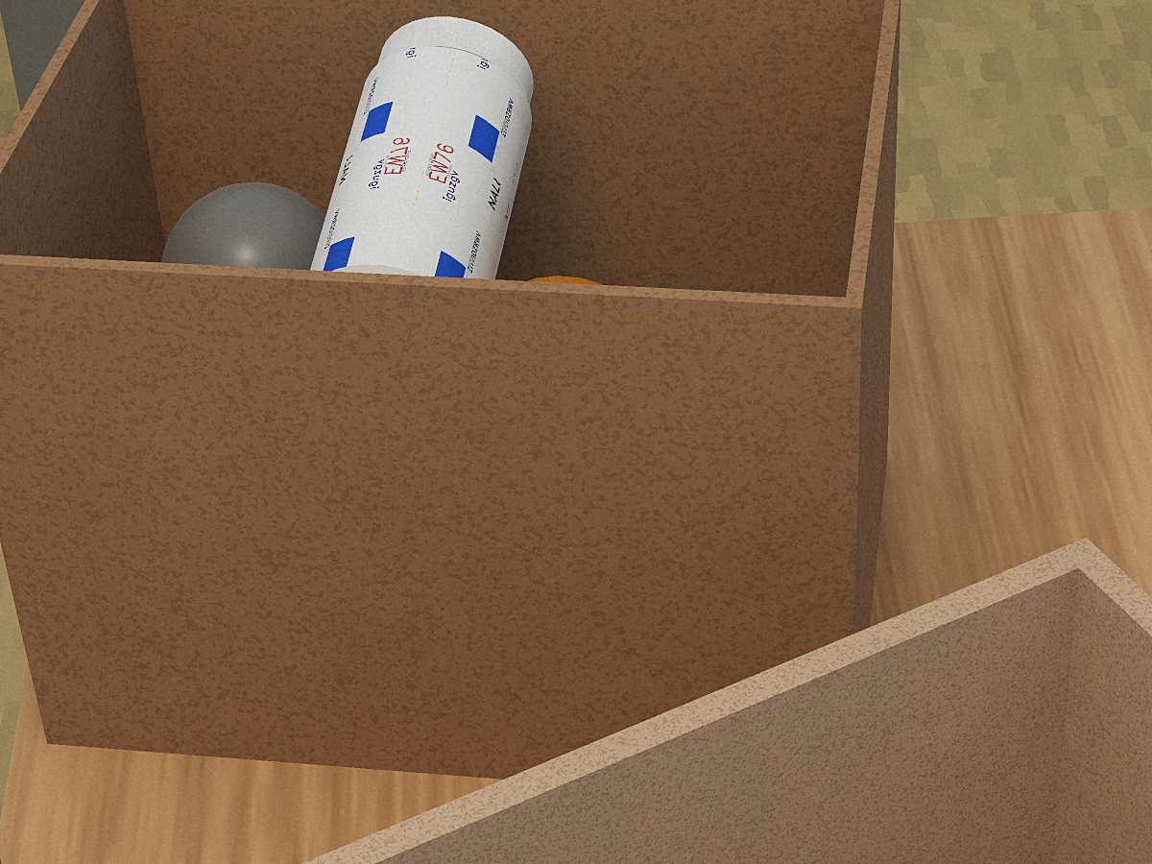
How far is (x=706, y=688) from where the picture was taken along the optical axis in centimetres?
96.3

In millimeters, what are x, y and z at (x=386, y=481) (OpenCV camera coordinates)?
(-64, 17, 926)

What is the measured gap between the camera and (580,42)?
3.396 feet

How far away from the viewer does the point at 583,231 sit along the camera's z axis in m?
1.09

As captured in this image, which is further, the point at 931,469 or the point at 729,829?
the point at 931,469

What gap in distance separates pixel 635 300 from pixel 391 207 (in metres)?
0.11

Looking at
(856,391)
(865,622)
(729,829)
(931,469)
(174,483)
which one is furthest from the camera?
(931,469)

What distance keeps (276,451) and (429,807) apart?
0.16m

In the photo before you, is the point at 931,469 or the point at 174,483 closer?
the point at 174,483

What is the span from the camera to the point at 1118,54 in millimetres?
2997

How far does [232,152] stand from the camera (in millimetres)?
1091

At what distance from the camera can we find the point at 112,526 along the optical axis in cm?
95.8

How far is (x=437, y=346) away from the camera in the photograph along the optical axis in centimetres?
88.7

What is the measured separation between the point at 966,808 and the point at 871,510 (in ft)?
0.56

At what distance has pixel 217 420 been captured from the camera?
3.020 ft

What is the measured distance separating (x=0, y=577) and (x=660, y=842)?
1.68 m

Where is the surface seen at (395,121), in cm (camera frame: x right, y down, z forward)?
(-6.3, -10.7, 95.4)
